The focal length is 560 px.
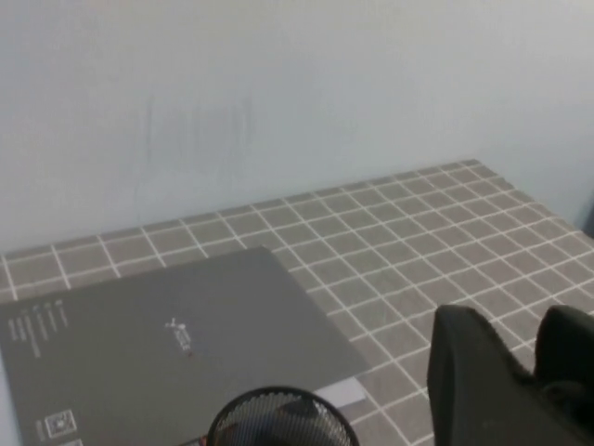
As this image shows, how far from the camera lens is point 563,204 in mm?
1120

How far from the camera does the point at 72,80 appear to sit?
522mm

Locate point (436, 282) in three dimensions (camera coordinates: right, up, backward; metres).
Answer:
(0.162, -0.059, -0.629)

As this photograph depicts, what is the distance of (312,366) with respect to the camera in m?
0.50

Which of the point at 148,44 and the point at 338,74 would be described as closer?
the point at 148,44

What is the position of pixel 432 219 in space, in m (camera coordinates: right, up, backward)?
(0.184, 0.014, -0.738)

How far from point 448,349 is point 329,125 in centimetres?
63.0

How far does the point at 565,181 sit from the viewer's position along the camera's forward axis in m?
1.07

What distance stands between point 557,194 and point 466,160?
0.31m

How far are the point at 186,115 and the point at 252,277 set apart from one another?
0.19m

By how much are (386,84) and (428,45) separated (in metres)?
0.07

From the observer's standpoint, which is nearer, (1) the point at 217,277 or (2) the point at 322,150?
(1) the point at 217,277

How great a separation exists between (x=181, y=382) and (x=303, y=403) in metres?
0.15

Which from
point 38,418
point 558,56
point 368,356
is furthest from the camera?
point 558,56

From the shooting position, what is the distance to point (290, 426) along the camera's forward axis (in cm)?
37.0

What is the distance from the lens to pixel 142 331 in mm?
512

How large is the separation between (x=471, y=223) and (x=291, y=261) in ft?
0.87

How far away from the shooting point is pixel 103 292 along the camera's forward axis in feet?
1.80

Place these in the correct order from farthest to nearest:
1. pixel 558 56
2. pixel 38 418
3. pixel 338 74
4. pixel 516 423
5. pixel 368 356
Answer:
pixel 558 56 > pixel 338 74 > pixel 368 356 > pixel 38 418 > pixel 516 423

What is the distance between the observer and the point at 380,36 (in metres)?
0.67

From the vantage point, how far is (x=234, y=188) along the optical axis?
69.1cm

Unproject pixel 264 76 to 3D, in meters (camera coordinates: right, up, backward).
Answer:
(-0.030, 0.170, -0.622)
